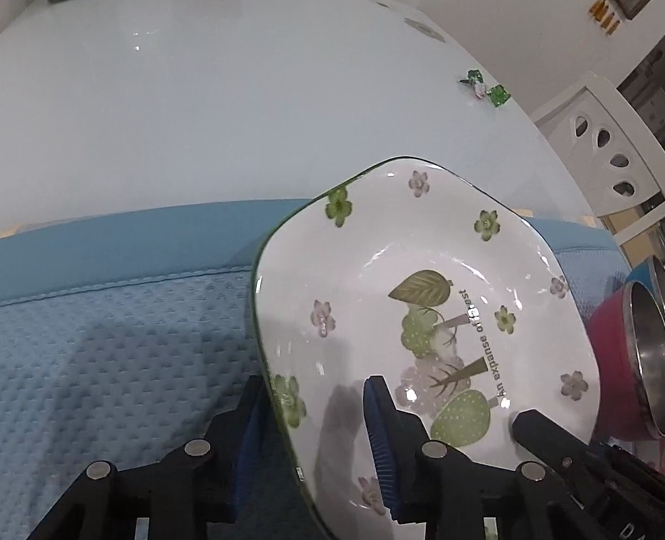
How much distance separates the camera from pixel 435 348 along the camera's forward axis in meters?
0.142

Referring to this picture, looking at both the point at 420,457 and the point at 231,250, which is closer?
the point at 420,457

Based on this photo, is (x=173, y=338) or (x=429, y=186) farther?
(x=429, y=186)

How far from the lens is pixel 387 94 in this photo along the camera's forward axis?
0.891 ft

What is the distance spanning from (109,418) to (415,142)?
26.0 cm

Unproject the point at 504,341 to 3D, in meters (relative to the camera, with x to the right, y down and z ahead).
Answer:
(0.090, 0.035, 0.155)

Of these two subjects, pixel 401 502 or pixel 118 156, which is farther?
pixel 118 156

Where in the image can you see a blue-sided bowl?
(651, 274)

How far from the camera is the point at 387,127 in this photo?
0.241 metres

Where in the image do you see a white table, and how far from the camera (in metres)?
[207, 98], 0.194 metres

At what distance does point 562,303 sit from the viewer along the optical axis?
152mm

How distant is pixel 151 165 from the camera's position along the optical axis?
0.507ft

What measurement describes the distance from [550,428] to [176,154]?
0.240m

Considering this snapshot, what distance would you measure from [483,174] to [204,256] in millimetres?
238

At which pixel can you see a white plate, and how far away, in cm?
(427, 262), 15.8 cm

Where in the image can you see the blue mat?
(43, 371)

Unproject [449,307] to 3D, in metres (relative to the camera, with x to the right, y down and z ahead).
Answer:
(0.056, 0.017, 0.153)

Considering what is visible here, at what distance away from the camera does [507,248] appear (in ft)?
0.537

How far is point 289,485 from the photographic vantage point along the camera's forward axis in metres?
0.100

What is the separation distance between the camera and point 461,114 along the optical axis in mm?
313

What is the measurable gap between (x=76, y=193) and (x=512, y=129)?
0.452 metres
